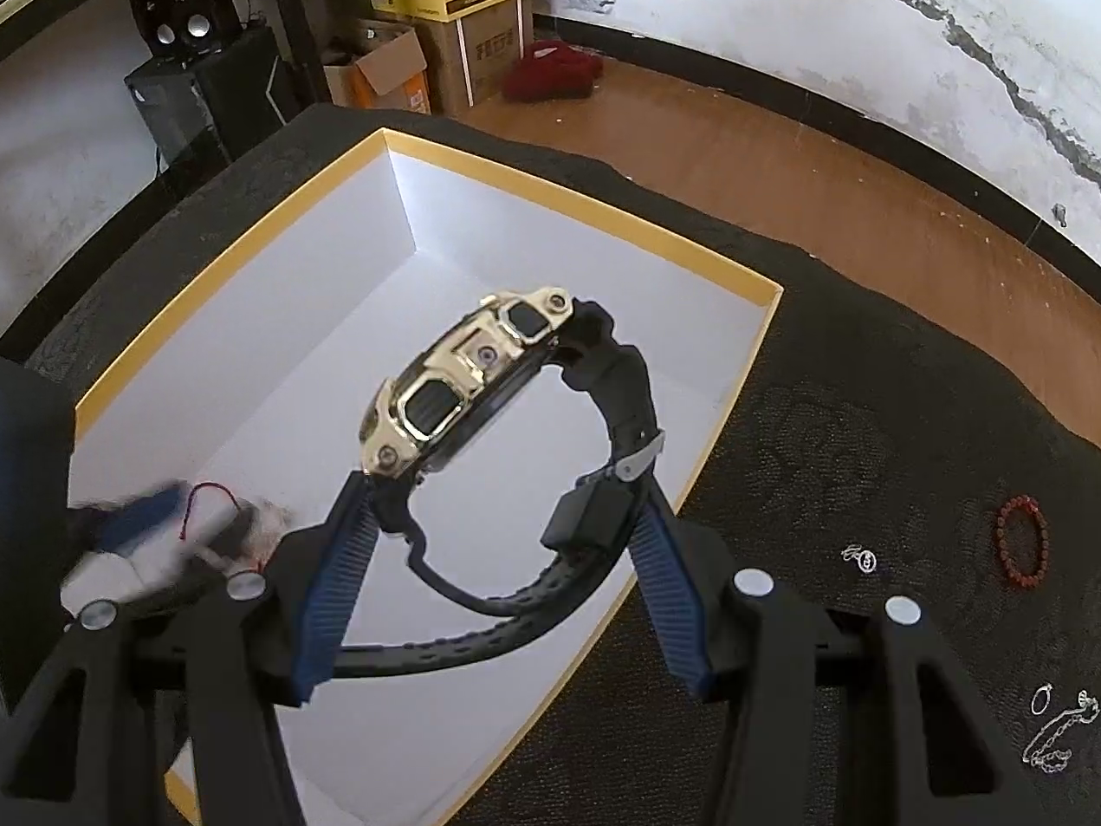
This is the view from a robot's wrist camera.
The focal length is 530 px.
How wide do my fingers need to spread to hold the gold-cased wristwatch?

1.7 cm.

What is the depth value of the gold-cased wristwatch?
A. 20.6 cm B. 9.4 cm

B

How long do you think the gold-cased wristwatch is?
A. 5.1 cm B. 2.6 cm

A

